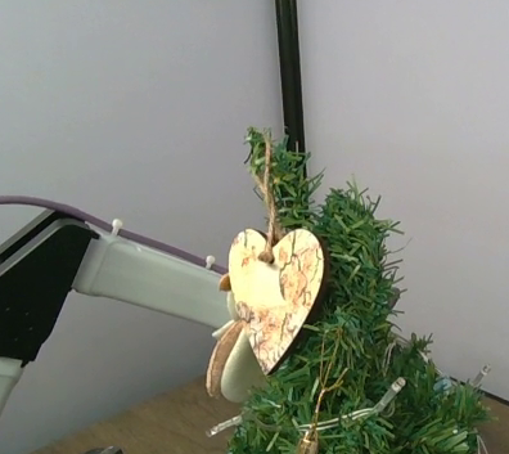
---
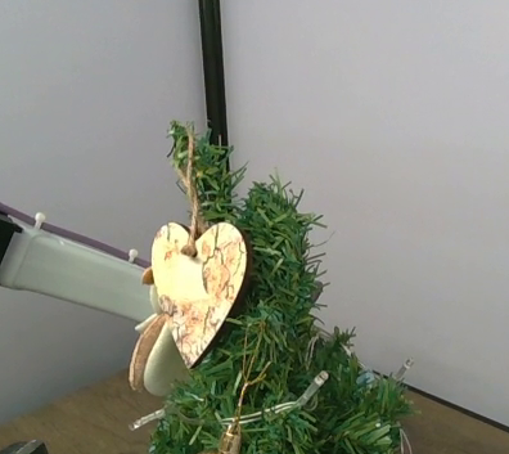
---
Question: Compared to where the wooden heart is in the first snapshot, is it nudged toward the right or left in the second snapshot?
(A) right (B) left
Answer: B

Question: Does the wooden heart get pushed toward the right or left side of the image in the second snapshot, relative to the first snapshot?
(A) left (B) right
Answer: A

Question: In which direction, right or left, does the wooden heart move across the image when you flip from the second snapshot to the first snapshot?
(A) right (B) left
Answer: A

